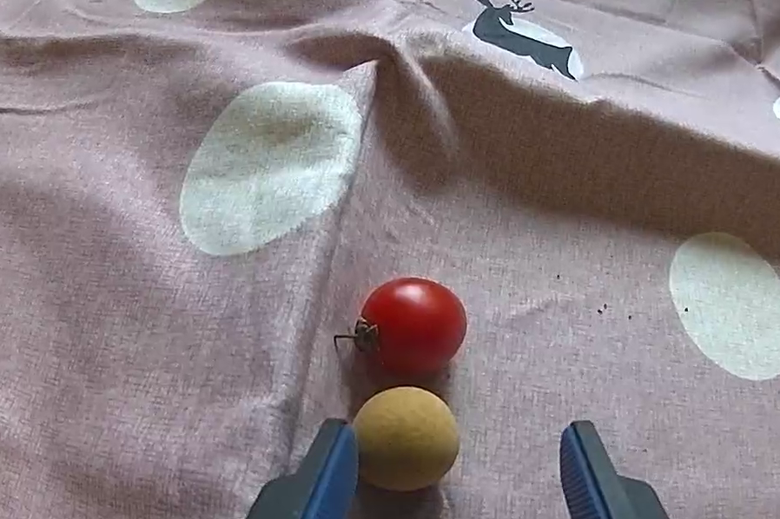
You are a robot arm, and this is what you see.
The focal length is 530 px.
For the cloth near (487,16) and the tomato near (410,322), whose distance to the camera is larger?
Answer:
The cloth is more distant.
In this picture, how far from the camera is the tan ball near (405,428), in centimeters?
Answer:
12.4 centimeters, roughly.
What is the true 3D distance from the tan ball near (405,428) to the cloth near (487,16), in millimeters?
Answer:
Around 245 millimeters, point to point.
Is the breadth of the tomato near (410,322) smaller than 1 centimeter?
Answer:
no
